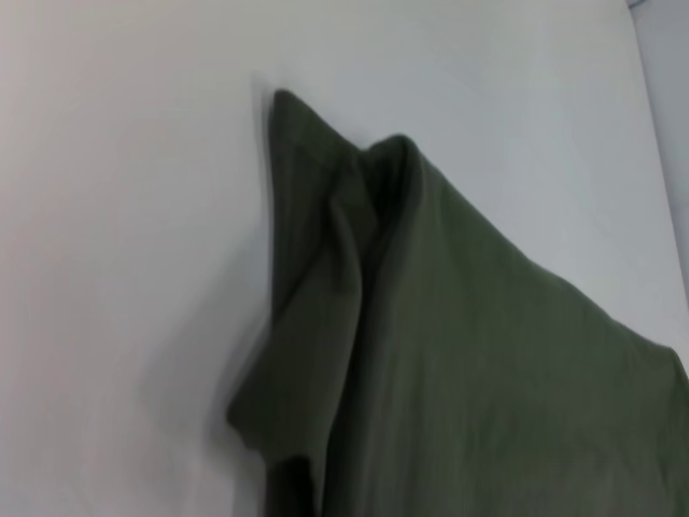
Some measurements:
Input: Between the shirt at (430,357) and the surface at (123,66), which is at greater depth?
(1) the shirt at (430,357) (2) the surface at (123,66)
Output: 1
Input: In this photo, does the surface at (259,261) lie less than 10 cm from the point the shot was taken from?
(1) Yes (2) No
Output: 2
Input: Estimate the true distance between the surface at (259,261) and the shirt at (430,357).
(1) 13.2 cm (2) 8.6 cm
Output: 2
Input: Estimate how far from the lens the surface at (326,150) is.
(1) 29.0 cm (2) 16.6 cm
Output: 1
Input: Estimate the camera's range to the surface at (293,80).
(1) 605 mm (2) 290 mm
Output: 2
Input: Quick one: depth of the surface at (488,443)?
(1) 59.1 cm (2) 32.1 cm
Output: 2
